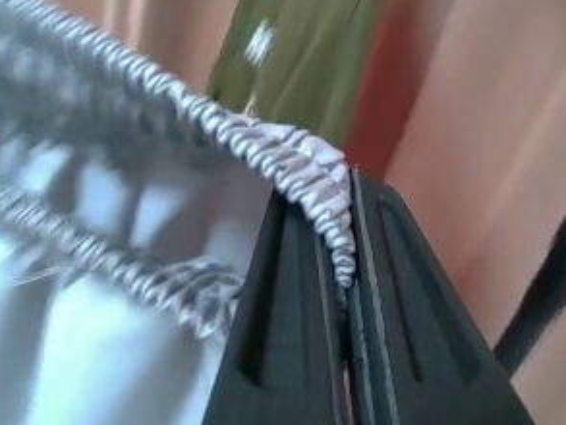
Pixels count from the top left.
**I want to know how far the surface at <184, 33> is from the surface at <495, 82>.**
A straight line from the surface at <184, 33> to the surface at <495, 82> would be 0.357 metres long.

**Give me the range from the camera to the surface at <422, 101>.**
From where the picture was taken, the surface at <422, 101> is about 0.640 metres away.

**The surface at <497, 286> is how far from the camera?**
The surface at <497, 286> is at a depth of 0.692 metres.

